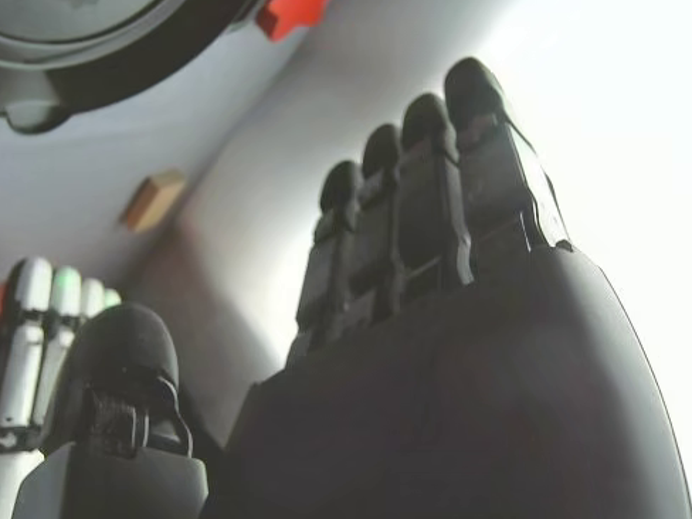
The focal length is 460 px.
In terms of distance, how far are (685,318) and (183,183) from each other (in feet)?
1.35

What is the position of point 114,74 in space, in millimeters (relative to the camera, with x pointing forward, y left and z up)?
(223, 112, 90)

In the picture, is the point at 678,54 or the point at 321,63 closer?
the point at 678,54

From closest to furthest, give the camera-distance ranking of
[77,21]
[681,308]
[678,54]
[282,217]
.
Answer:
[77,21], [678,54], [681,308], [282,217]

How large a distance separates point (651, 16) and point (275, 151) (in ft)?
0.94

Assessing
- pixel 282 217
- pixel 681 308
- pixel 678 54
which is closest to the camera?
pixel 678 54

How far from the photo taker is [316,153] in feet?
1.31

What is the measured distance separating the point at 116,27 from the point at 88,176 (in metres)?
0.13

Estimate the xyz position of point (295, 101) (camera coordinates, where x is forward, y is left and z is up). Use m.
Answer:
(0.387, 0.042, 0.132)

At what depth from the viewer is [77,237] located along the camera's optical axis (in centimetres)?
37.3

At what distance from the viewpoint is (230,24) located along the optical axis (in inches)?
9.41

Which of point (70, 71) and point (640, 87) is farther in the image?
point (640, 87)

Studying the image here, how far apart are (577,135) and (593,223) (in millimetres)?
67

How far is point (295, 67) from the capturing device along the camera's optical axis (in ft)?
1.23

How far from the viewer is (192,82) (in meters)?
0.30

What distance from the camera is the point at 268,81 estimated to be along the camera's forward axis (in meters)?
0.37

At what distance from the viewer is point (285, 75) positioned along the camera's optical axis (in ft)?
1.25

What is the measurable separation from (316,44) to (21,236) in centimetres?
25.3

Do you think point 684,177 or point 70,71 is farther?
point 684,177

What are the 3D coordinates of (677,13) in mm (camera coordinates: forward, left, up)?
(274, -197, 146)

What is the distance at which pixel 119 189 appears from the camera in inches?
13.99

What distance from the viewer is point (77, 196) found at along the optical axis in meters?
0.32

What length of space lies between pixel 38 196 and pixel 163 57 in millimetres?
133
